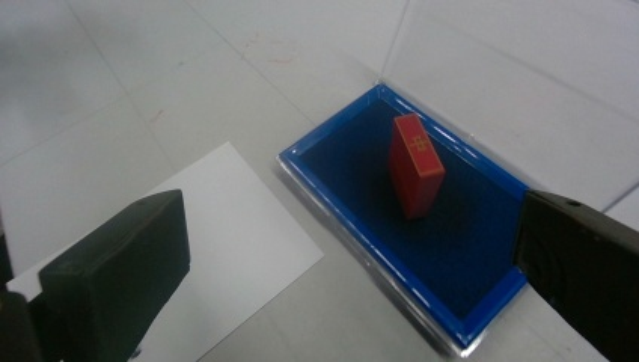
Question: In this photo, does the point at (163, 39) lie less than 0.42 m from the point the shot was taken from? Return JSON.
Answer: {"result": true}

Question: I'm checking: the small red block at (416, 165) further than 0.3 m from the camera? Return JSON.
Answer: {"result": false}

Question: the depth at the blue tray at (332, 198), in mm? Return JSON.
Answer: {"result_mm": 175}

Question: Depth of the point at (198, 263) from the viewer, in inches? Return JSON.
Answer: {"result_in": 7.1}

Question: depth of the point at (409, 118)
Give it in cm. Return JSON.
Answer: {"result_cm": 14.3}

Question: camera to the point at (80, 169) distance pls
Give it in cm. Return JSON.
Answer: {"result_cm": 22.6}

